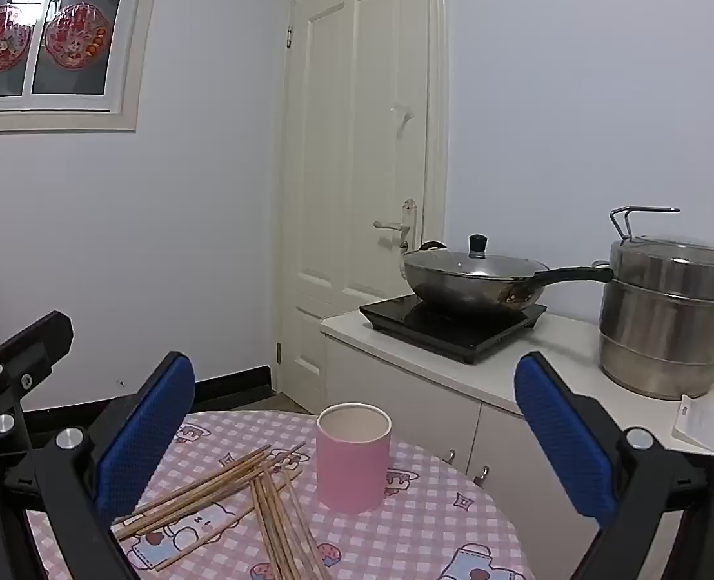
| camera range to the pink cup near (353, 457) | 38.5 centimetres. |
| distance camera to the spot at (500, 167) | 99.8 centimetres. |
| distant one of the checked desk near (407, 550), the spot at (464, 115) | The spot at (464, 115). |
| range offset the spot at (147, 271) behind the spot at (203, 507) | 116.6 centimetres. |
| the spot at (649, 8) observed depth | 58.0 centimetres. |
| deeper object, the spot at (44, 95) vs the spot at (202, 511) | The spot at (44, 95). |
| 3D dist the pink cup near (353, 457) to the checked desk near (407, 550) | 12.1 centimetres. |
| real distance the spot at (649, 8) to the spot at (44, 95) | 209.1 centimetres. |
